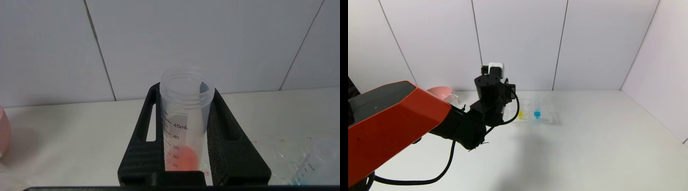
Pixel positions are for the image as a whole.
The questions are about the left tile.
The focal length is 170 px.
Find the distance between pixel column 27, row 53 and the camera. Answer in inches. 12.9 in
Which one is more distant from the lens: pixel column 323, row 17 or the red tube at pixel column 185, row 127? pixel column 323, row 17
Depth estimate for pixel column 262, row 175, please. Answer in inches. 2.4 in
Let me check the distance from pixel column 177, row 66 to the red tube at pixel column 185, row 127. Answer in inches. 10.6 in
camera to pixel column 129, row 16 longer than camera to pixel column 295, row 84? no
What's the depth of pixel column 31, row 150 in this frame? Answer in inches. 12.5 in
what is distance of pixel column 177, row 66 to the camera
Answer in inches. 14.2 in
